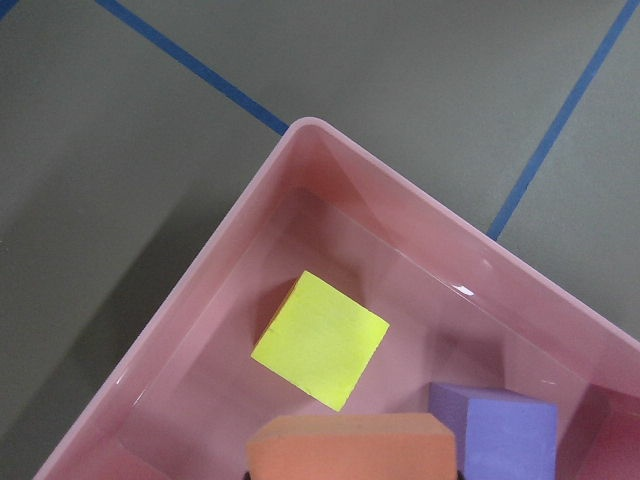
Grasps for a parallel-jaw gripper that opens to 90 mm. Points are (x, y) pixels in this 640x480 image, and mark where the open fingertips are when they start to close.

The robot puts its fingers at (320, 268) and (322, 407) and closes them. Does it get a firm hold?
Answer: Yes

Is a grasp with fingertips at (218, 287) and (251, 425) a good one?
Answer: No

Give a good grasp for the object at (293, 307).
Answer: [[262, 302], [369, 371]]

